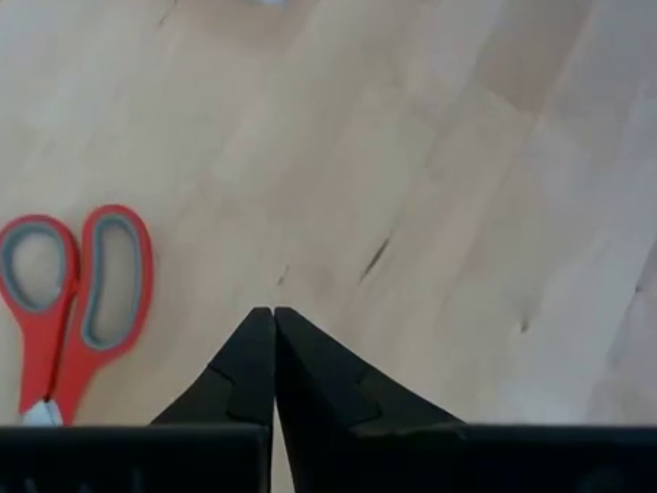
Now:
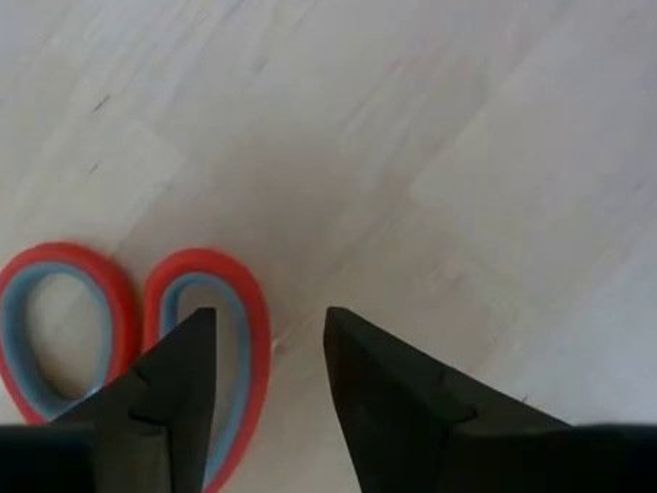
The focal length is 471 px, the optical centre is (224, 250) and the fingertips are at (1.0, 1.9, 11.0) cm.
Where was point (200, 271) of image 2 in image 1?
[111, 216]
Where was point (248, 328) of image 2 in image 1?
[140, 249]
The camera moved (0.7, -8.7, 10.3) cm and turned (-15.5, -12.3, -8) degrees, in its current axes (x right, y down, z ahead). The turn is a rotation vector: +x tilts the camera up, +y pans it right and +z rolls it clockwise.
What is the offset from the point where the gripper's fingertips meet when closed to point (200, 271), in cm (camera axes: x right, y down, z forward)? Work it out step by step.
Same point in image 1: (111, 216)
Lens distortion: small
With the camera's turn undone = (111, 216) rotated by (15.5, 12.3, 8) degrees = (226, 76)
Shift in y = 76 - 271 = -195 px
Pixels from centre = 76 - 250 = -174 px
Depth = (focal length × move down - pixels from centre × move ahead) / shift = (471 × (-8.7) - (-174) × 10.3) / (-195) = (-4097.7 - (-1792.2)) / (-195) = -2305.5 / (-195) = 11.8 cm
Right of the camera = (x - centre x) × depth / focal length = (200 - 224) × 11.8 / 471 = -0.6 cm
Down from the camera = (y - centre y) × depth / focal length = (271 - 250) × 11.8 / 471 = 0.5 cm
From the fingertips = (right, down, depth) - fingertips = (-0.6, 0.5, 11.8) - (1.0, 1.9, 11.0) = (-1.6, -1.4, 0.8) cm
Between the fingers? maybe
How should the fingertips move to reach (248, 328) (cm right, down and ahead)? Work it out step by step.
Same point in image 1: (140, 249)
Lens distortion: small
With the camera's turn undone = (140, 249) rotated by (15.5, 12.3, 8) degrees = (251, 114)
Shift in y = 114 - 328 = -214 px
Pixels from centre = 114 - 250 = -136 px
Depth = (focal length × move down - pixels from centre × move ahead) / shift = (471 × (-8.7) - (-136) × 10.3) / (-214) = (-4097.7 - (-1400.8)) / (-214) = -2696.9 / (-214) = 12.6 cm
Right of the camera = (x - centre x) × depth / focal length = (248 - 224) × 12.6 / 471 = 0.6 cm
Down from the camera = (y - centre y) × depth / focal length = (328 - 250) × 12.6 / 471 = 2.1 cm
From the fingertips = (right, down, depth) - fingertips = (0.6, 2.1, 12.6) - (1.0, 1.9, 11.0) = (-0.4, 0.2, 1.6) cm
Between the fingers? maybe
